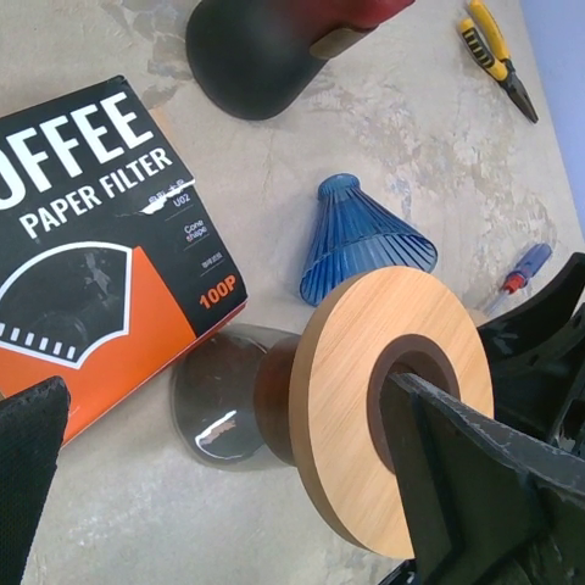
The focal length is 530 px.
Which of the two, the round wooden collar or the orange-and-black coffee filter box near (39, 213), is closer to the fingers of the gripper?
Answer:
Closer one's the round wooden collar.
